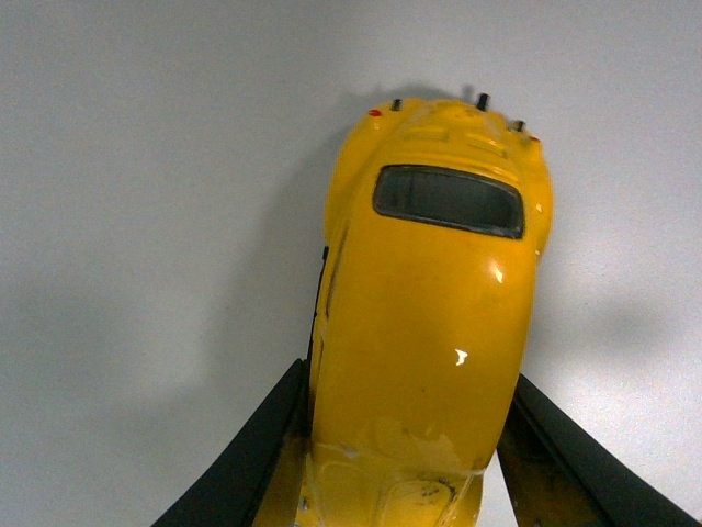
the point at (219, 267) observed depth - 11 cm.
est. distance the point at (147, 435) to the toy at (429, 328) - 10 cm.
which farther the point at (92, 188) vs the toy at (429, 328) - The point at (92, 188).
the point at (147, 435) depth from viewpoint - 13 cm.
